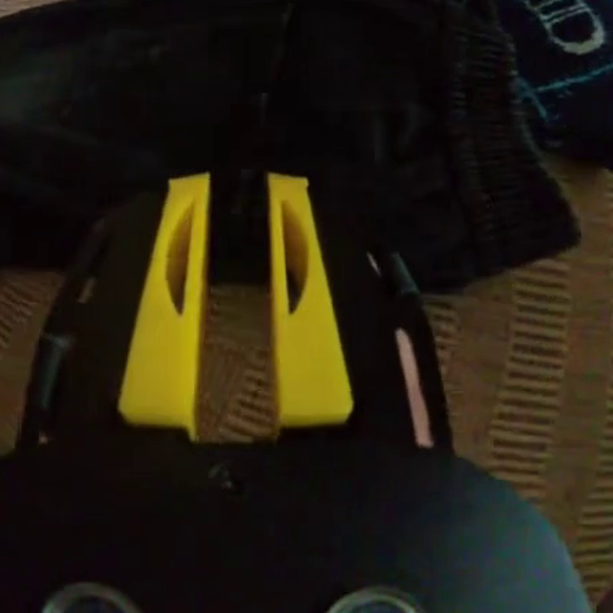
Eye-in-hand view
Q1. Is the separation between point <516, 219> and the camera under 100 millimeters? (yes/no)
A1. no

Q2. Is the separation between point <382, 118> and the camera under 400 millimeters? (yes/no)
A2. yes

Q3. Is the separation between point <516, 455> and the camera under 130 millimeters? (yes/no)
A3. no

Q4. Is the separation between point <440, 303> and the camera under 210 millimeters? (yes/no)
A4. no

